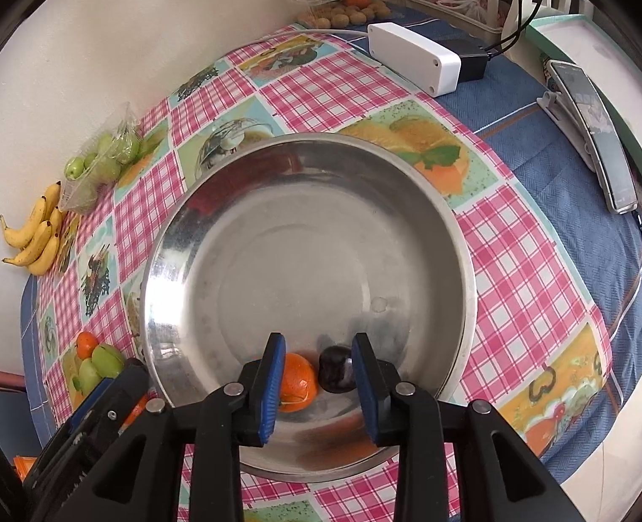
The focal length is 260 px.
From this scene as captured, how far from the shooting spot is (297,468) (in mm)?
115

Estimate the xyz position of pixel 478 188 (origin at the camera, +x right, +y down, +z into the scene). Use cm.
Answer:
(12.0, -5.7, 16.6)

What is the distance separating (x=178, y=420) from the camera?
0.209 feet

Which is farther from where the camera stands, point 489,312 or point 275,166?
point 275,166

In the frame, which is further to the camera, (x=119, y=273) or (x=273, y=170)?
(x=119, y=273)

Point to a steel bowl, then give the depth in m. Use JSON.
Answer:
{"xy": [300, 186], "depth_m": 0.197}

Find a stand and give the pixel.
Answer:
(575, 139)

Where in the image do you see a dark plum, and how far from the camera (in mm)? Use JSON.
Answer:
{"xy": [337, 367], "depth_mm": 136}

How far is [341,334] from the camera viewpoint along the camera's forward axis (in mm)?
163

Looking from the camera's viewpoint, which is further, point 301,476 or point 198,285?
point 198,285

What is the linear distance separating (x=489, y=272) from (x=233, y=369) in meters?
0.195

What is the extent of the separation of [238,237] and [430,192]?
0.482ft

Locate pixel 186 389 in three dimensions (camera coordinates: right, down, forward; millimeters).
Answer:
(-102, 96, 158)

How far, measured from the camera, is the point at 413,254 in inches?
6.29

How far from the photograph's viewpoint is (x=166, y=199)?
0.243 meters

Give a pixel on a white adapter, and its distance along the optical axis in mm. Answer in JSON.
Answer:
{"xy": [414, 64], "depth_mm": 189}

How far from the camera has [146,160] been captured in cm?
27.6

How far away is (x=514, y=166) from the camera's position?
0.164 meters

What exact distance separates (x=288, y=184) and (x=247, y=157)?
4.0cm

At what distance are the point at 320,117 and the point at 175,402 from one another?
27.1cm

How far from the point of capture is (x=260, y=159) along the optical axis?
7.42 inches
